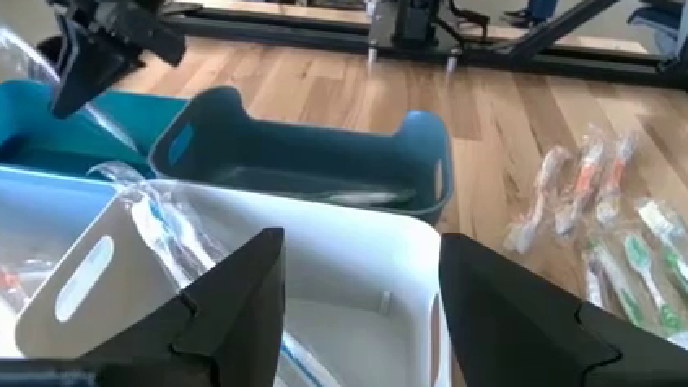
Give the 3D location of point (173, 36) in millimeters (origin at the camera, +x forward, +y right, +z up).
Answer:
(339, -113, 104)

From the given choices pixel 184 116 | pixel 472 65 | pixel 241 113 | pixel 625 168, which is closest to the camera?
pixel 184 116

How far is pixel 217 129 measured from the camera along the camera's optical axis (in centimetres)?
44.6

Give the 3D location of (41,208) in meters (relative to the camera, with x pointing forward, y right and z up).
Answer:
(0.356, -0.211, -0.011)

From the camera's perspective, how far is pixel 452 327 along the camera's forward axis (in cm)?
10.1

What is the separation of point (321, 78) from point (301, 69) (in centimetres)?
3.7

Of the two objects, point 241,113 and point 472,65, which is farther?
point 472,65

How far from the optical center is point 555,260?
414 millimetres

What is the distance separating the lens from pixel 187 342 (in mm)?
62

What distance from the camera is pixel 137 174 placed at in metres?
0.316

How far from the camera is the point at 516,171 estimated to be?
51.8 centimetres

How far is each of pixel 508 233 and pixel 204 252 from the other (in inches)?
10.07

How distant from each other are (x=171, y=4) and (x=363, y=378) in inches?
27.01

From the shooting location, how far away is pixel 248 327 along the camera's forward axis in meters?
0.071

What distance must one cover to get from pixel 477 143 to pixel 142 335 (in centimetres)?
52.1

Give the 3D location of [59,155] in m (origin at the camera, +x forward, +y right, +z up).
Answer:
(0.476, -0.266, 0.036)

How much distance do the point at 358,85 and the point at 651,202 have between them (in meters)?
0.342

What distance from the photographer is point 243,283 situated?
79 mm

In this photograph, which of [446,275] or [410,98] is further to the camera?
[410,98]

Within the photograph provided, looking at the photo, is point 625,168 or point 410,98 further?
point 410,98

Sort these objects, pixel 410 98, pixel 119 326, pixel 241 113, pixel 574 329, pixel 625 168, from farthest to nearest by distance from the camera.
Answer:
pixel 410 98 → pixel 625 168 → pixel 241 113 → pixel 119 326 → pixel 574 329

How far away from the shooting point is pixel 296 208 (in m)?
0.320

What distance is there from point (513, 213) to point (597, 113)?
0.854ft
